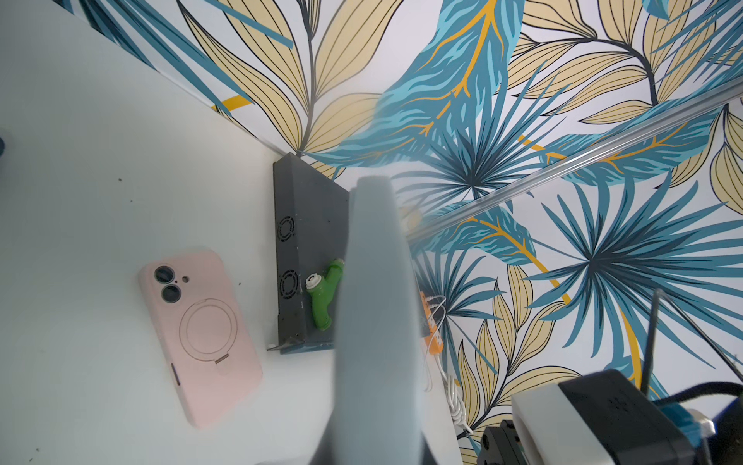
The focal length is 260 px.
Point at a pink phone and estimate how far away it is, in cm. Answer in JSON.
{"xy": [184, 285], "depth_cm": 25.6}
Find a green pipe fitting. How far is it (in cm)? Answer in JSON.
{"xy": [321, 286], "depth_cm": 34.1}
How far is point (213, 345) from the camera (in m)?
0.259
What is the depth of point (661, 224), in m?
0.613
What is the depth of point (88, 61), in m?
0.266
